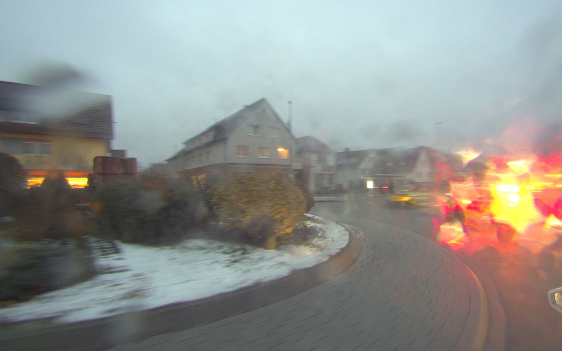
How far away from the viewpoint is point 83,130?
94.5 feet

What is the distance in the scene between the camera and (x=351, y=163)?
175ft

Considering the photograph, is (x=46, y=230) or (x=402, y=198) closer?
(x=46, y=230)

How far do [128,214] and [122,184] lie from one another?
746 millimetres

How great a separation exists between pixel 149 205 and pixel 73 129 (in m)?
29.5

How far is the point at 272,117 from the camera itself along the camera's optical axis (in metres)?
39.5

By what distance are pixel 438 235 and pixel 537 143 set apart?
3727 centimetres

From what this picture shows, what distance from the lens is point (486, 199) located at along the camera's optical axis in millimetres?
9238

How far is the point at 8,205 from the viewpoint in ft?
16.9

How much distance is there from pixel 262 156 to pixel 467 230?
30.9m

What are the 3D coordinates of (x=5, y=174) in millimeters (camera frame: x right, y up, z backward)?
(-4922, 46, -5114)

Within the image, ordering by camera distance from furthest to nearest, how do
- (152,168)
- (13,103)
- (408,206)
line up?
(13,103)
(408,206)
(152,168)

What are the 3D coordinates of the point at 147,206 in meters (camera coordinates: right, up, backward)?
(-2.60, -0.53, -5.53)

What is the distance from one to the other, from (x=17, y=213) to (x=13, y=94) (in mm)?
35010

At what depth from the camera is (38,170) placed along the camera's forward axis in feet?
17.4

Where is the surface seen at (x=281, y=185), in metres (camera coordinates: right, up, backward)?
(-0.04, -0.15, -5.99)

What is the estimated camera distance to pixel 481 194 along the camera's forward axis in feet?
30.5

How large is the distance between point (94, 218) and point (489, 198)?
10.9 m

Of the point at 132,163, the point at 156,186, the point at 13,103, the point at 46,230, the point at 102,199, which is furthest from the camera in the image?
the point at 13,103

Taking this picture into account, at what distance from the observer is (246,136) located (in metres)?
37.6

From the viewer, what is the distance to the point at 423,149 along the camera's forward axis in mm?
65753

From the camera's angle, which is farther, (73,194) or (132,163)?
(132,163)
